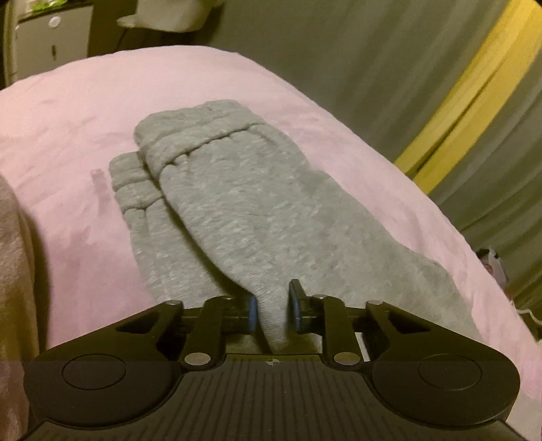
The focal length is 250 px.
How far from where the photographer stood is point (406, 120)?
0.880 meters

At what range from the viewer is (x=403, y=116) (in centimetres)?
87.8

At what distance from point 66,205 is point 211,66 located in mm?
370

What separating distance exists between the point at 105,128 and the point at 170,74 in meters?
0.180

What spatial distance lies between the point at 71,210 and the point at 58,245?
0.030 m

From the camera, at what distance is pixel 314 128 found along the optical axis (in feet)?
1.219

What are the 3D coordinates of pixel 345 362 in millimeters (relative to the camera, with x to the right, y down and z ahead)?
(19, 37, 60)

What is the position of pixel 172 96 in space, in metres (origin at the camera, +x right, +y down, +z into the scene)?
(-0.134, -0.170, 0.280)

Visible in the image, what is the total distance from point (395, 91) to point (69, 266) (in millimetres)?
1107

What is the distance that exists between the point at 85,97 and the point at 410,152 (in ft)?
3.646

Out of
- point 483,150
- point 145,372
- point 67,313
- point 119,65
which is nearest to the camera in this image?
point 145,372

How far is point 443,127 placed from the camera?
2.653ft

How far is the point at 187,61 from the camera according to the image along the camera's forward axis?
36.6 cm

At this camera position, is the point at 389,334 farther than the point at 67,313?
No

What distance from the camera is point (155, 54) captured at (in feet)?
1.130

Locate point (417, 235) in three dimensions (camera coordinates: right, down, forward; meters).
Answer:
(0.201, 0.012, 0.315)

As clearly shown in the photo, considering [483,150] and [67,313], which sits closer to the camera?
[67,313]

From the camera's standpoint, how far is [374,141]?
3.258 ft

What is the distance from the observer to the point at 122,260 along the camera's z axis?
14.6 centimetres

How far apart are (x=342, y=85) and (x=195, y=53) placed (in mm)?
717

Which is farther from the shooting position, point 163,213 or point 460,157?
point 460,157

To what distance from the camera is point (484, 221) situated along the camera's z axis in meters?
0.895

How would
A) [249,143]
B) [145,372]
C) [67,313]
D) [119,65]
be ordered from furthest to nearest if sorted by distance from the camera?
[119,65], [249,143], [67,313], [145,372]
